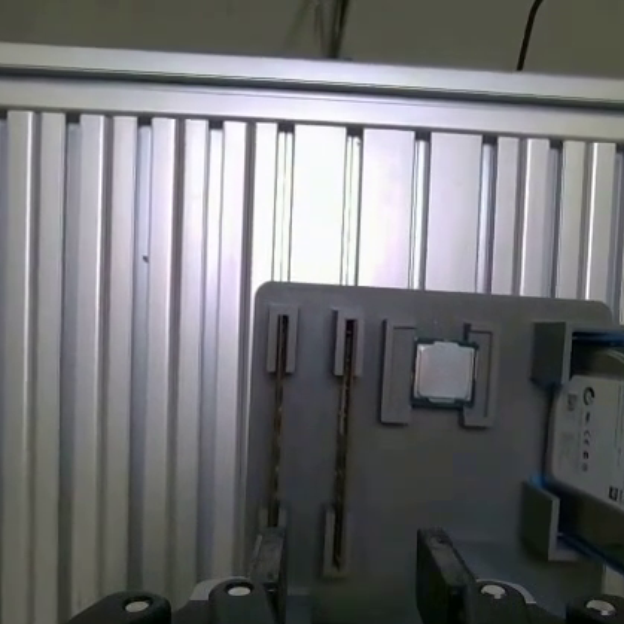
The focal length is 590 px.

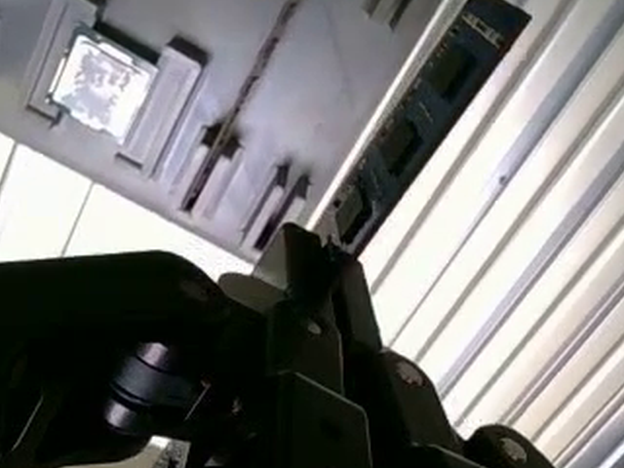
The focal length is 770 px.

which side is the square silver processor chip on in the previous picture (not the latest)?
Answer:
right
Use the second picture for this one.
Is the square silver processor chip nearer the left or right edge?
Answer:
left
